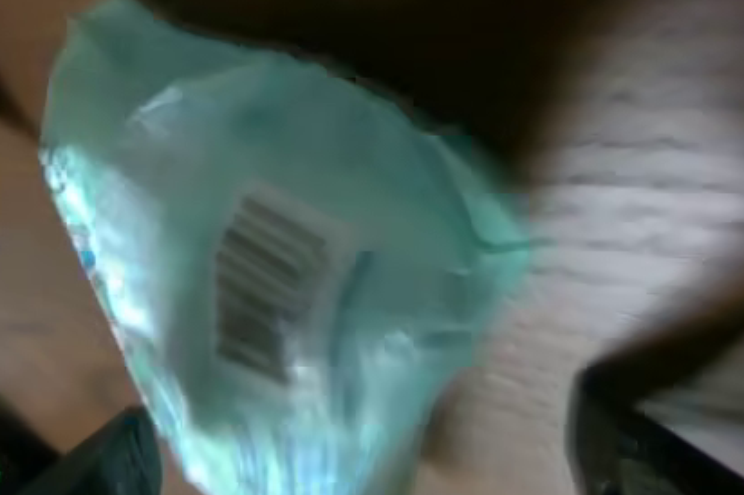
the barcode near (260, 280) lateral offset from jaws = Left 1.0cm
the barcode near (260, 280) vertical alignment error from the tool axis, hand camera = Up 3.6cm
